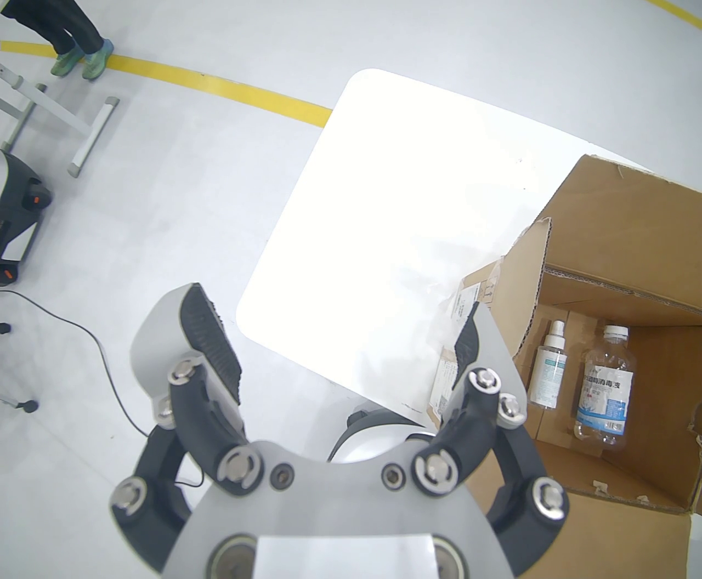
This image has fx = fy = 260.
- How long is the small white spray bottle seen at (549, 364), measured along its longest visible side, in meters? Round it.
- 0.14 m.
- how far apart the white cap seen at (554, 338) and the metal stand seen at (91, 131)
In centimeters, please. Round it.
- My estimate is 205 cm.
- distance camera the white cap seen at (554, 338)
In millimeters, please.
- 397 mm or so.
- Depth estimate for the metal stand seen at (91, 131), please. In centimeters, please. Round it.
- Approximately 124 cm.
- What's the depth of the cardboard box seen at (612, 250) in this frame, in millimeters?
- The camera is 250 mm from the cardboard box seen at (612, 250).
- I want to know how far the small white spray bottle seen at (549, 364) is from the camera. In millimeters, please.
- Approximately 388 mm.
